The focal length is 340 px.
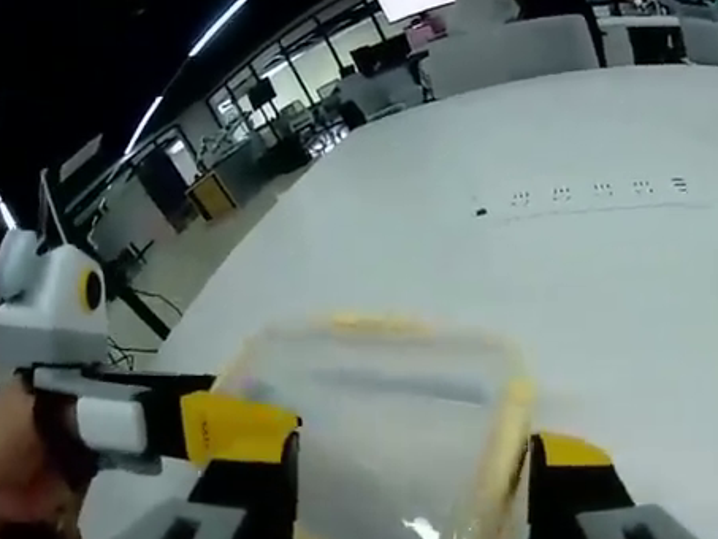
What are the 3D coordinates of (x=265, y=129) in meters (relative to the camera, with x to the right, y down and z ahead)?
(-1.340, -1.912, 4.210)

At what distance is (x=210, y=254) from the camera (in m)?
3.131

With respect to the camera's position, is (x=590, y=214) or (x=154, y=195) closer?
(x=590, y=214)

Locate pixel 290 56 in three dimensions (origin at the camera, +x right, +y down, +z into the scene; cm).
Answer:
(-98.3, -273.7, 364.0)

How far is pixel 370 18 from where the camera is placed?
3.104 meters

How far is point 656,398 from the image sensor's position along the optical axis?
4.46 inches

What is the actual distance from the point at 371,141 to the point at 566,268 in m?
0.650

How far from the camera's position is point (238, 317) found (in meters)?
0.422

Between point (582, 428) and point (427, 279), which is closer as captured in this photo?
point (582, 428)

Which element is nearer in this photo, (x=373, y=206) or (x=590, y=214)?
(x=590, y=214)

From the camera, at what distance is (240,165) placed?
4149mm

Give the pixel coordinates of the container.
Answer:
[376,438]

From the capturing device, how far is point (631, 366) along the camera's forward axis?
135mm

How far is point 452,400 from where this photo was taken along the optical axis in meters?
0.174

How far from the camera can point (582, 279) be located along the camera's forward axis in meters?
0.197

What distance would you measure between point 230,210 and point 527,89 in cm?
421.0

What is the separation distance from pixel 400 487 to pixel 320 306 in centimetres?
21.5

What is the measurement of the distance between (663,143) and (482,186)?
0.239 meters
